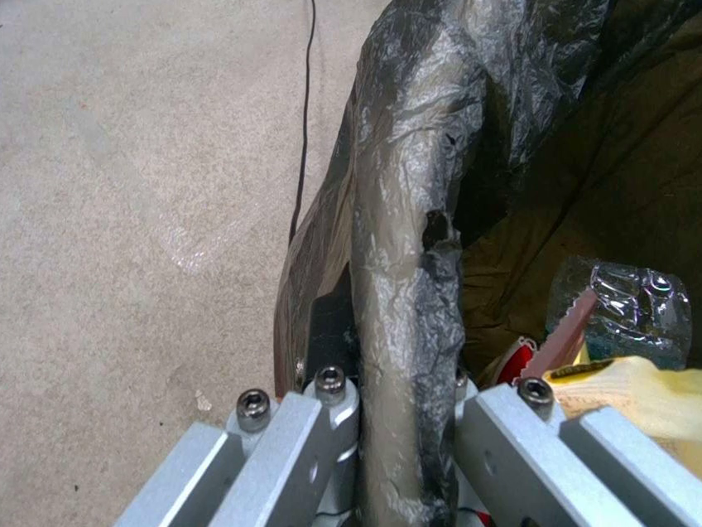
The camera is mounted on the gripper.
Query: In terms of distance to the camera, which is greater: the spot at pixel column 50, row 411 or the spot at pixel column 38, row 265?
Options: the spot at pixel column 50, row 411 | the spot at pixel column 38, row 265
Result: the spot at pixel column 38, row 265
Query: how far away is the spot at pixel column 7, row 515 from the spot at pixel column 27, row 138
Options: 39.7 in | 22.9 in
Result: 22.9 in
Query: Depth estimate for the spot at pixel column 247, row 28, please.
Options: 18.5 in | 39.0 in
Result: 39.0 in
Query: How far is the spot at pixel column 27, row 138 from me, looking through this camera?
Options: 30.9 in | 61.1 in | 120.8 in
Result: 30.9 in
